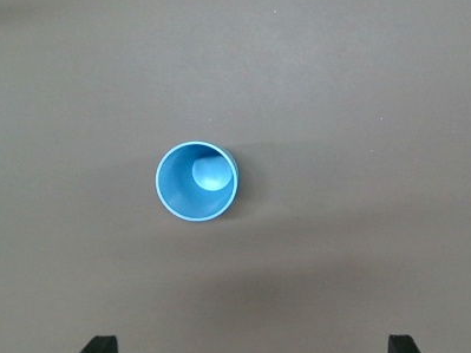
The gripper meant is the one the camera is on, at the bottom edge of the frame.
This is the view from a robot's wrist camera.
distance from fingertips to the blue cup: 0.40 meters
